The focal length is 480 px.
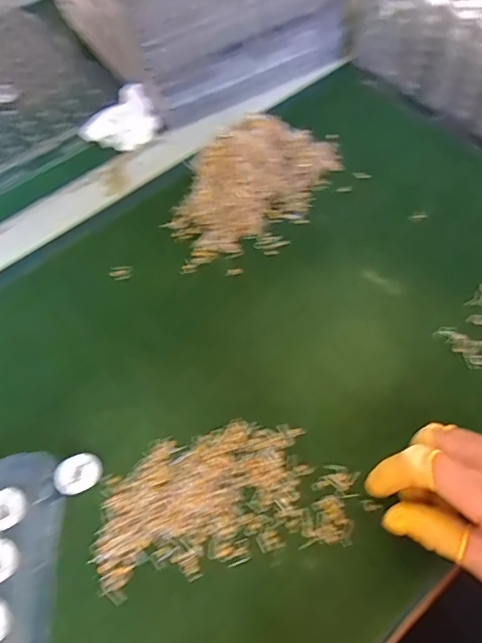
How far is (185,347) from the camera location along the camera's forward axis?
36.6cm

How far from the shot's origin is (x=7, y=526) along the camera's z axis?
0.969 ft

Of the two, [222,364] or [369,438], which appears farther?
[222,364]

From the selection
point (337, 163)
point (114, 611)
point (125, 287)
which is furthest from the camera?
point (337, 163)

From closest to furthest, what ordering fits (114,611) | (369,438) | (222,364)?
(114,611), (369,438), (222,364)

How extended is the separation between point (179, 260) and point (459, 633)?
364 mm

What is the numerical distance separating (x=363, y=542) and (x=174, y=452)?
133mm

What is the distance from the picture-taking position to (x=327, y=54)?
20.28 inches

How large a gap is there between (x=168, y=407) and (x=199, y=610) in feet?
0.42

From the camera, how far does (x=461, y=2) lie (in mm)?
425

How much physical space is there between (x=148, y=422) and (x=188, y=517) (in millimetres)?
72

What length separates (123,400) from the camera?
347 mm

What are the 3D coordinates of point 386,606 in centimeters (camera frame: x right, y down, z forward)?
(8.4, 16.4, 27.4)

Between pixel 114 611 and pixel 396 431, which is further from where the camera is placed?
pixel 396 431

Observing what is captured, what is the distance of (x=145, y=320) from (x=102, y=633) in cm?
20.9

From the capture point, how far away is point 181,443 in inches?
12.91

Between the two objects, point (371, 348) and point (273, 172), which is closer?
point (371, 348)

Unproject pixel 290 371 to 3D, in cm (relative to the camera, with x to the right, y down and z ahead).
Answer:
(3.7, 3.7, 35.1)

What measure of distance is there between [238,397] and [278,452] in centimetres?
5.0

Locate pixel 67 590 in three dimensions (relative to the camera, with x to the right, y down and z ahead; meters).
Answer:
(-0.103, 0.160, 0.283)

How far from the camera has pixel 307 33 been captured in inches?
19.45

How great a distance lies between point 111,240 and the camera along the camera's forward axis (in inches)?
16.63

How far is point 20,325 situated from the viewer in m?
0.38
